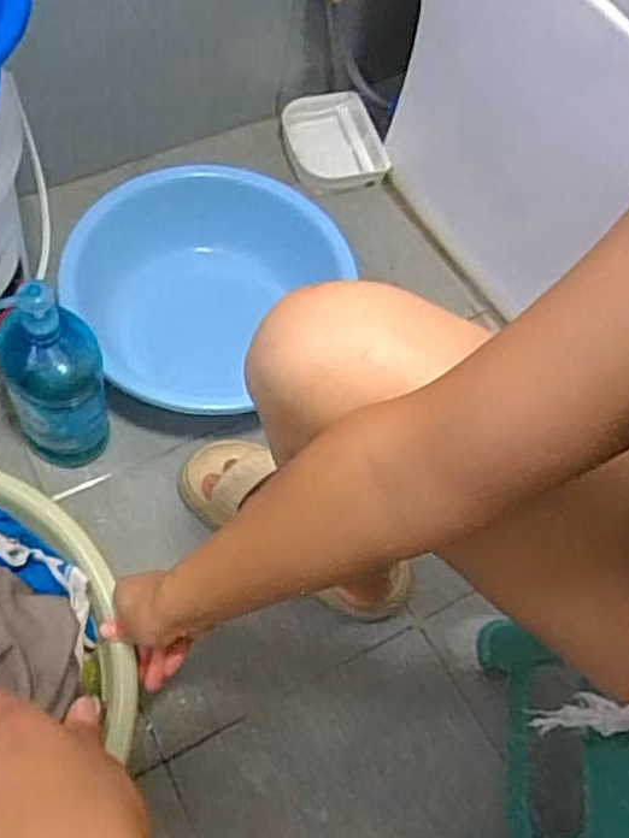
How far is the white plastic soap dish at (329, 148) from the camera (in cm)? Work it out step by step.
Opposite edges: (282, 141), (383, 142)
True size: about 14.1 cm
Size in the image = sqrt((383 - 282)^2 + (142 - 141)^2) = 101 px
Focal length: about 790 px
Distance from the camera = focal length * true size / size in the image = 790 * 14.1 / 101 = 110.3 cm
